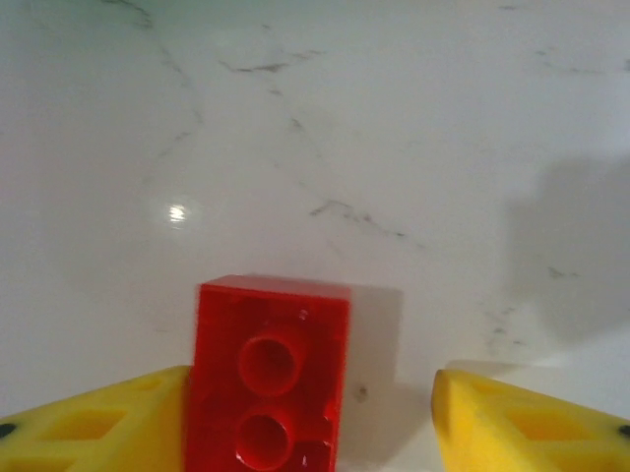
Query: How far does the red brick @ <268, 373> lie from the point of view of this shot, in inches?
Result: 3.2 in
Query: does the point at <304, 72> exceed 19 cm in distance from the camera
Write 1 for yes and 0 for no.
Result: 0
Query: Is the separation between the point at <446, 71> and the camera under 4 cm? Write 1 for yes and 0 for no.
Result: 0
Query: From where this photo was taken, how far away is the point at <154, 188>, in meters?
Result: 0.105 m
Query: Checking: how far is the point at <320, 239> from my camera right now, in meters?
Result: 0.100 m
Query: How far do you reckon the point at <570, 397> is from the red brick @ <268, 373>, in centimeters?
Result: 7.3 cm
